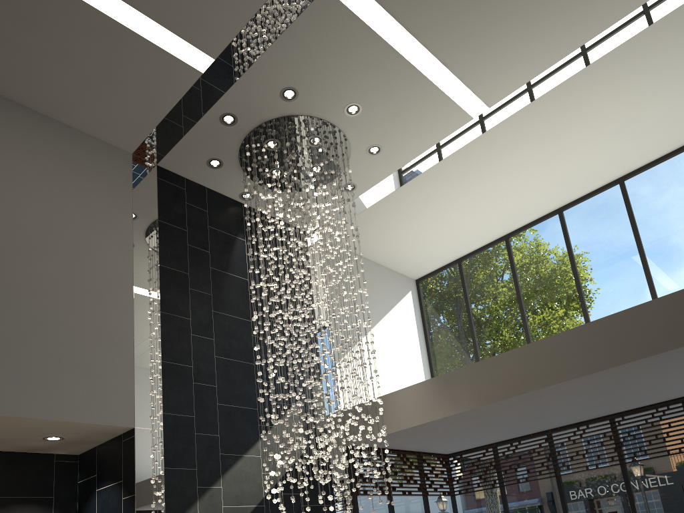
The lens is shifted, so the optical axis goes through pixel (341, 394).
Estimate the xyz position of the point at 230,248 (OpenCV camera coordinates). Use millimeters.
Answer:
(-1377, -1806, 7090)

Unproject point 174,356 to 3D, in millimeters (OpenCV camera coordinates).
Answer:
(-1772, -406, 6074)

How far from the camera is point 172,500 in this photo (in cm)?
561

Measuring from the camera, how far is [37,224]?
5.39 m

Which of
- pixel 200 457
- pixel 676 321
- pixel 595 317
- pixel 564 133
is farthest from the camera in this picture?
pixel 595 317

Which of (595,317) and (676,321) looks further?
(595,317)

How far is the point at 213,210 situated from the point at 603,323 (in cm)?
464

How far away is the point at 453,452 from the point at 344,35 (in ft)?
19.4

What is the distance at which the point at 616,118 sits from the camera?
6723 millimetres

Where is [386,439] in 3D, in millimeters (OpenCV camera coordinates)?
(573, 572, 7429)

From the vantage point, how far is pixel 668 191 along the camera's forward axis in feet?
24.3

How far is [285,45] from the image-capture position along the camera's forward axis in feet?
17.4

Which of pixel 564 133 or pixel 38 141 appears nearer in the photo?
pixel 38 141

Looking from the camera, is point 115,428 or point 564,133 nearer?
point 115,428

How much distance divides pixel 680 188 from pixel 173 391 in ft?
22.0

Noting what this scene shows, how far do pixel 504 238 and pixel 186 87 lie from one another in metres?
5.29

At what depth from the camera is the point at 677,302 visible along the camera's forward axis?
5.05 m

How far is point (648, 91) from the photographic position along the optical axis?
6.35 m

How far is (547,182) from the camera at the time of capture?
7779 mm

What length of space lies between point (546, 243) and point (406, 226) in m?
2.09

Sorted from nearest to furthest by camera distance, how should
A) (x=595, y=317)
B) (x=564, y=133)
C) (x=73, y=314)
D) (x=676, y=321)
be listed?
(x=676, y=321)
(x=73, y=314)
(x=564, y=133)
(x=595, y=317)

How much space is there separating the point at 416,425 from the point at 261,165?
3.58m

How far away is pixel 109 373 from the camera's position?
18.0ft
